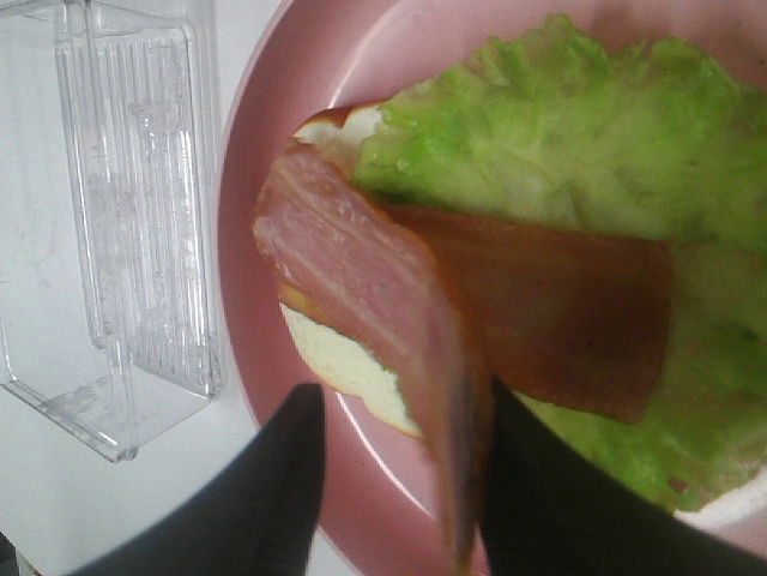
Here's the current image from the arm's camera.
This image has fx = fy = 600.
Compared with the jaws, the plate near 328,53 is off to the left.
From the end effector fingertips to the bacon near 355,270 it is 51 millimetres.
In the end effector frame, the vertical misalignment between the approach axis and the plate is 67 millimetres up.
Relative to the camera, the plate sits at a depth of 183 millimetres.
